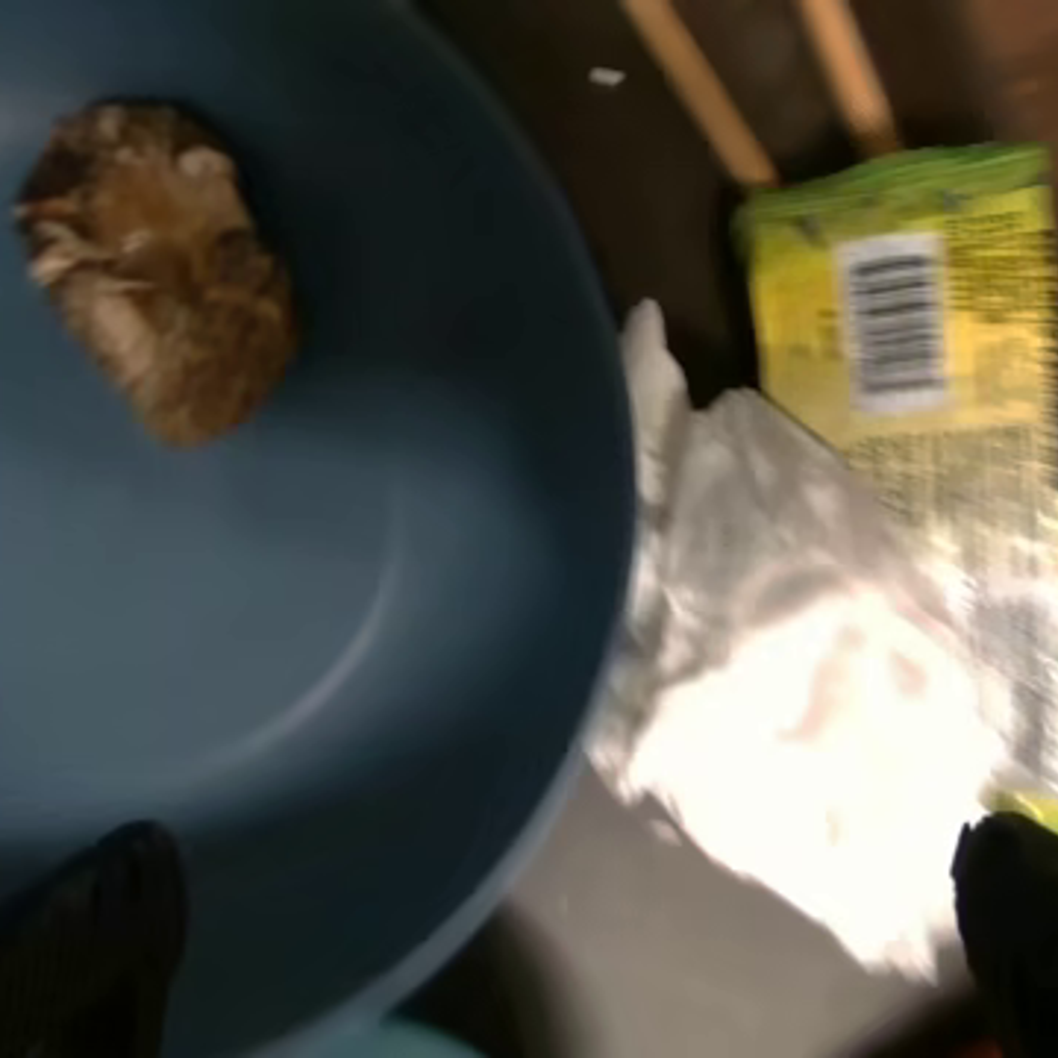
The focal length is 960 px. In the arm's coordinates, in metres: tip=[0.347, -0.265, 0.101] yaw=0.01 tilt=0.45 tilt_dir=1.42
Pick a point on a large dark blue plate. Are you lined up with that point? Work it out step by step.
Large dark blue plate: at (16, 630)
Spot straight below the gripper: (536, 723)
Error right in the picture ≈ -0.106 m
Error up in the picture ≈ 0.011 m
Picture right, in the arm's axes = (cos(yaw), sin(yaw)) = (cos(0.01), sin(0.01)) = (1.000, 0.010)
Picture up, in the arm's axes = (-sin(yaw), cos(yaw)) = (-0.010, 1.000)
Move = error right · picture right + error up · picture up = -0.106 · (1.000, 0.010) + 0.011 · (-0.010, 1.000) = (-0.106, 0.010) m
Target = tip + move = (0.347, -0.265) + (-0.106, 0.010) = (0.241, -0.255) m
Length of the move = √((-0.106)² + 0.010²) = 0.106 m
Lined up (within 0.02 m)? 0.106 ≥ 0.02, so no
